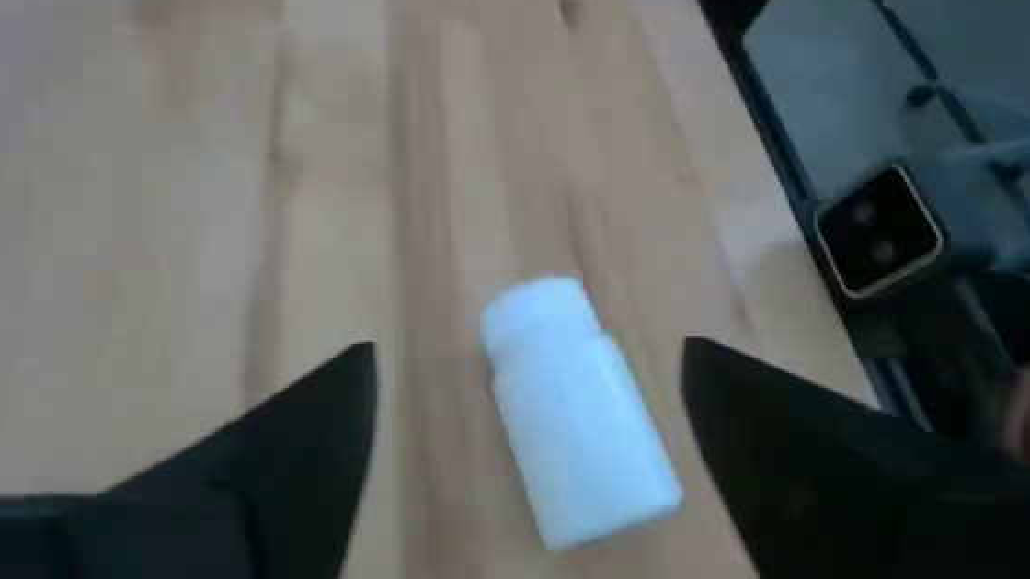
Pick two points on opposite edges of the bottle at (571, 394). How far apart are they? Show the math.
True span ~ 7.5 cm
Edge pixels: (534, 282), (616, 530)
Span in pixels = sqrt((616 - 534)**2 + (530 - 282)**2) = 261 px
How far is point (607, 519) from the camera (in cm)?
15.1
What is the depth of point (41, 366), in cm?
17.4
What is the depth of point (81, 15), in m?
0.248
